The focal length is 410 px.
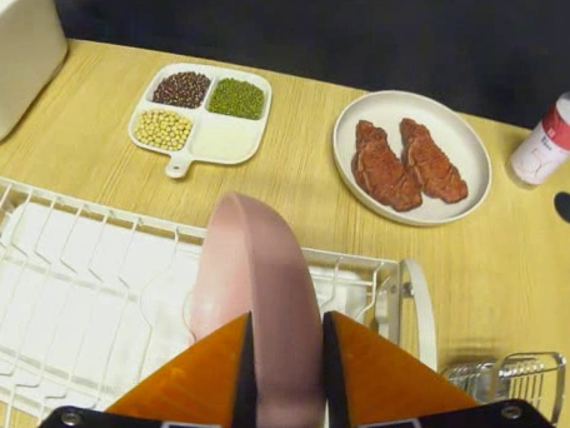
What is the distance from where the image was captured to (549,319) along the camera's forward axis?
1.201 feet

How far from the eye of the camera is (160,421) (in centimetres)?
7.8

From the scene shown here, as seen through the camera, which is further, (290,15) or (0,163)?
(290,15)

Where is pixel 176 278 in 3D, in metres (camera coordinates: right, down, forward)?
(-0.092, 0.065, 0.341)

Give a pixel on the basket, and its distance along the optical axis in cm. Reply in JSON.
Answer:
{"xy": [513, 378], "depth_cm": 29.1}

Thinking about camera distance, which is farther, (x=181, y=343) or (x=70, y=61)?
(x=70, y=61)

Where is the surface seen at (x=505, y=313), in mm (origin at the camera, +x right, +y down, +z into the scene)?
(223, 126, 369)

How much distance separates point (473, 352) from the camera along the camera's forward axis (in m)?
0.346

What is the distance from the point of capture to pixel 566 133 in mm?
366

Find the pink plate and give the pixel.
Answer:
(256,285)

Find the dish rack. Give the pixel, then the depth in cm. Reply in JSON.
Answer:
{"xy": [0, 297], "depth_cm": 30.0}

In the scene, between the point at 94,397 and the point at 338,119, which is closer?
the point at 94,397

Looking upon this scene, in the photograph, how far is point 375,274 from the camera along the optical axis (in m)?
0.354

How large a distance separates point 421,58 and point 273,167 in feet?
0.957

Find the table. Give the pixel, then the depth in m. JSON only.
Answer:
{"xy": [539, 272], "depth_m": 0.398}

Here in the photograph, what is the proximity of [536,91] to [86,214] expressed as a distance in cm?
62.2

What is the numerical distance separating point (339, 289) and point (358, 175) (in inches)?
5.68

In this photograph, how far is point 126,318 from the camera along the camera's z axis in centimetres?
31.6

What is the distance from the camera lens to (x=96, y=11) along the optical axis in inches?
21.63

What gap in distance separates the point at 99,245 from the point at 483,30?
538mm

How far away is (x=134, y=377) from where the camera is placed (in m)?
0.292
